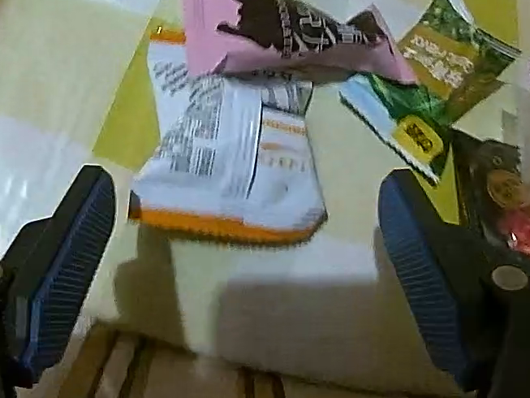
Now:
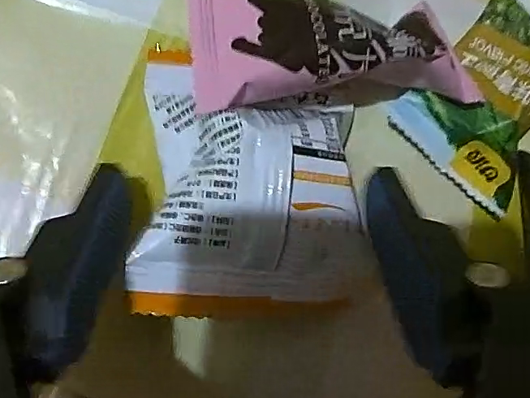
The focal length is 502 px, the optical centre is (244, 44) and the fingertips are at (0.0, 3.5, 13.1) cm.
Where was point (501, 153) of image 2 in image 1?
[434, 127]
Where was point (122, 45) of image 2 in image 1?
[130, 27]
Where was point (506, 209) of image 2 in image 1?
[441, 175]
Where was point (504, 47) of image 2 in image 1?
[439, 43]
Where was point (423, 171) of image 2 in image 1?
[368, 139]
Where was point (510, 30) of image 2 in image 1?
[445, 29]
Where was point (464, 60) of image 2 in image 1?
[406, 53]
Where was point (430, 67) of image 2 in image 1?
[373, 52]
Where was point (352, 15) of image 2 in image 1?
[312, 11]
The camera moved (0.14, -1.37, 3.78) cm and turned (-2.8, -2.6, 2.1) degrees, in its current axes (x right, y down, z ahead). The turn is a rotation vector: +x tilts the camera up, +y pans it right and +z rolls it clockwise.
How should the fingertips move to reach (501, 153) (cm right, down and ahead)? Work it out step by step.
In image 1: (434, 127)
Lens distortion: too large to triangulate
Depth by eye ~ 13.9 cm
Right of the camera ~ 8.0 cm
Down from the camera ~ 3.4 cm
From the fingertips = (right, down, depth) - fingertips = (8.0, 3.4, 13.9) - (0.0, 3.5, 13.1) = (8.0, -0.1, 0.8) cm
If I closed now, would that point be between the fingertips? no
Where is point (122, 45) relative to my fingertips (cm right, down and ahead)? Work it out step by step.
In image 1: (130, 27)
Lens distortion: small
Corrected for the turn = (130, 27) rotated by (2.8, 2.6, -2.1) degrees = (152, 6)
Shift in y = 6 - 45 = -39 px
Pixels from centre = 6 - 44 = -38 px
Depth = (focal length * move down - pixels from centre * move ahead) / shift = (502 * (-1.37) - (-38) * 3.78) / (-39) = (-687.74 - (-143.64)) / (-39) = -544.1 / (-39) = 14.0 cm
Right of the camera = (x - centre x) * depth / focal length = (122 - 244) * 14.0 / 502 = -3.4 cm
Down from the camera = (y - centre y) * depth / focal length = (45 - 44) * 14.0 / 502 = 0.0 cm
From the fingertips = (right, down, depth) - fingertips = (-3.4, 0.0, 14.0) - (0.0, 3.5, 13.1) = (-3.4, -3.5, 0.9) cm
If I closed now, would that point be between the fingertips? no
